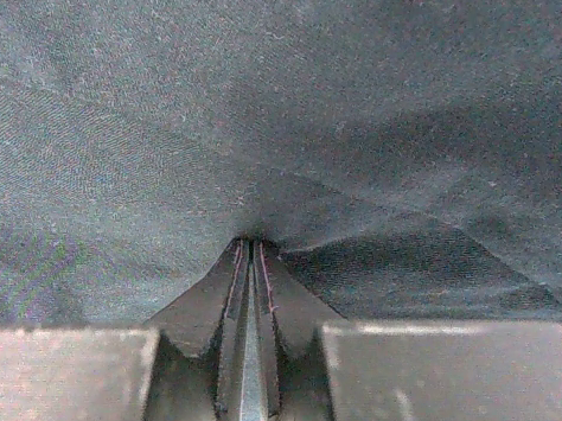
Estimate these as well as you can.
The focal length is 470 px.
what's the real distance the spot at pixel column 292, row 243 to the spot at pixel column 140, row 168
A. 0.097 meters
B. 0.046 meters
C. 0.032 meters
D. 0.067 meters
B
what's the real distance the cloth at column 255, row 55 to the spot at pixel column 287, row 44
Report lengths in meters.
0.007 meters
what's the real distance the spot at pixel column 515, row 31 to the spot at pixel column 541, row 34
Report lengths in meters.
0.005 meters
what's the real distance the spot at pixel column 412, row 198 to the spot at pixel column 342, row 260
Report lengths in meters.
0.030 meters
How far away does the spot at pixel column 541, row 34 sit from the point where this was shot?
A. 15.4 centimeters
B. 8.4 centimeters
B
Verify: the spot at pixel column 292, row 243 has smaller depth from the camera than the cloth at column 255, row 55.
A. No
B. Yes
A
